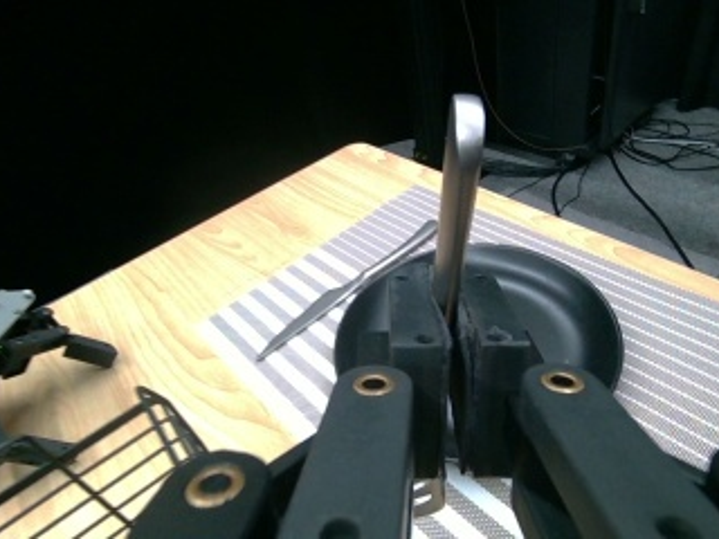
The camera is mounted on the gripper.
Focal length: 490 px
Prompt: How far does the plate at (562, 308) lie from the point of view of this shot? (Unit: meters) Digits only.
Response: 0.38

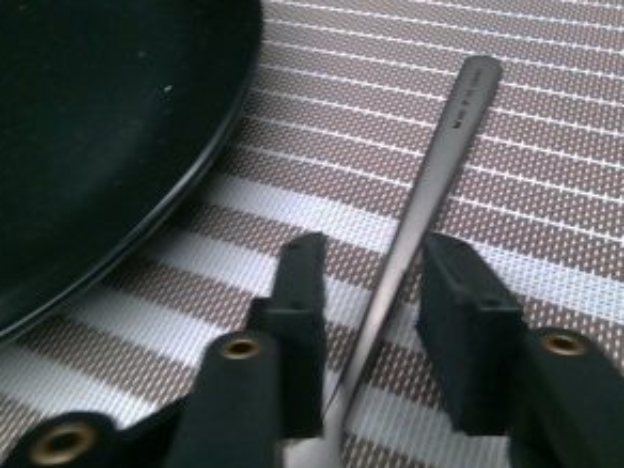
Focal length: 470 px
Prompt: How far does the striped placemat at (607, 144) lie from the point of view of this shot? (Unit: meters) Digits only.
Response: 0.13

